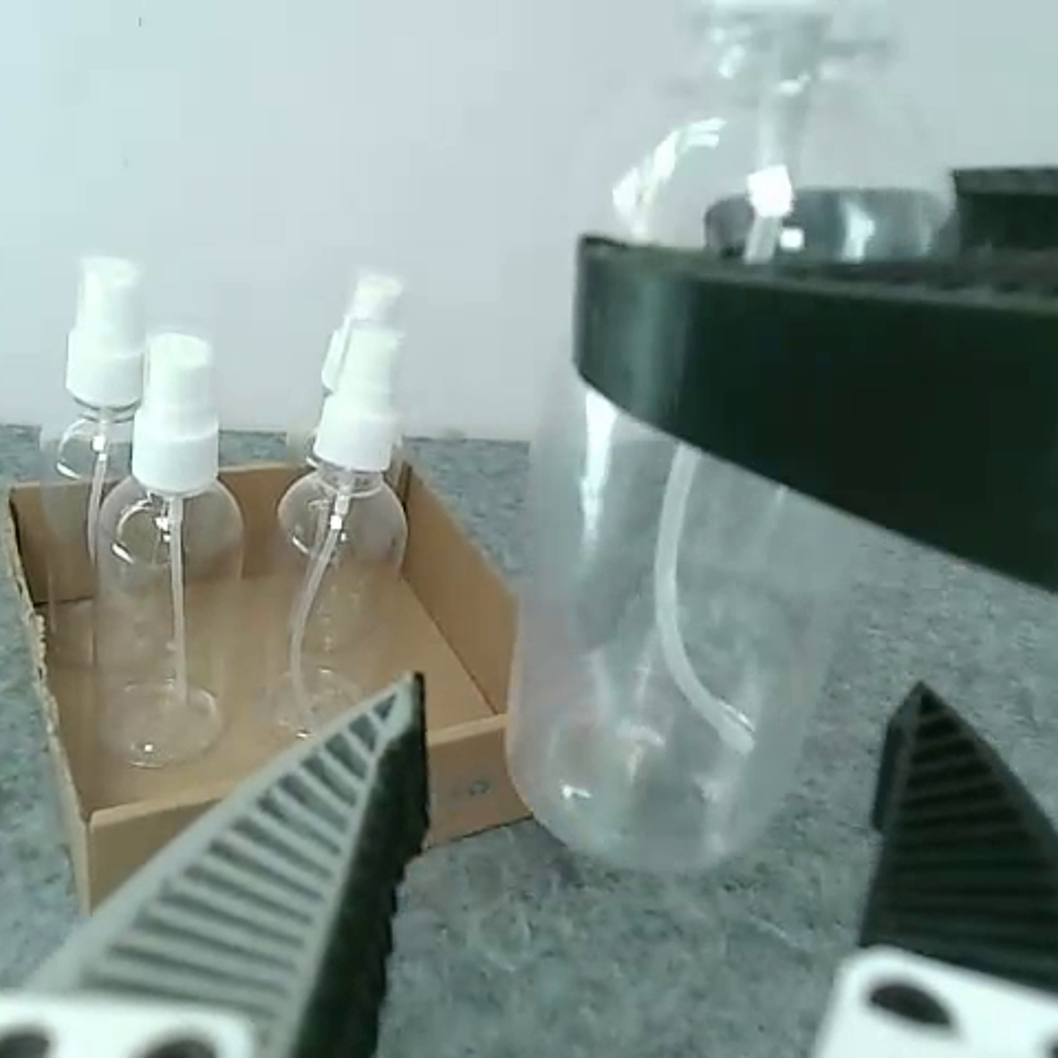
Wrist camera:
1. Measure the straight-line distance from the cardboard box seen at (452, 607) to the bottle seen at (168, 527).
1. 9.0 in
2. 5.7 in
2.
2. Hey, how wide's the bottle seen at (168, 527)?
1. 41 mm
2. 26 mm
1.
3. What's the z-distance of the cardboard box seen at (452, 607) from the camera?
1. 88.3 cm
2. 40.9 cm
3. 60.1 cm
2.
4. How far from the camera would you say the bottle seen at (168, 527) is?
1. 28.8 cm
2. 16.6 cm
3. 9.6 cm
1.
